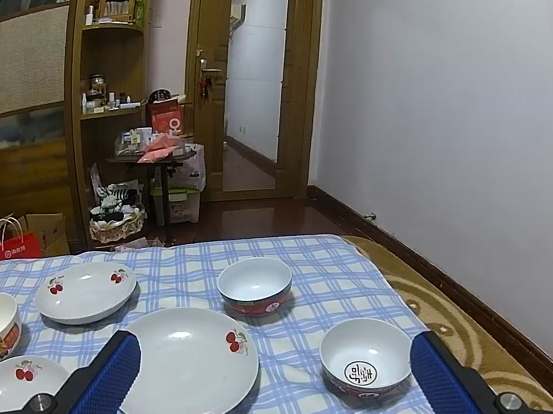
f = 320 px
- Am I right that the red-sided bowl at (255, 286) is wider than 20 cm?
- No
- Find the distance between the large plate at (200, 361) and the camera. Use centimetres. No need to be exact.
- About 37 cm
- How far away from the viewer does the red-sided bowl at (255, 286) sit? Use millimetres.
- About 502 mm
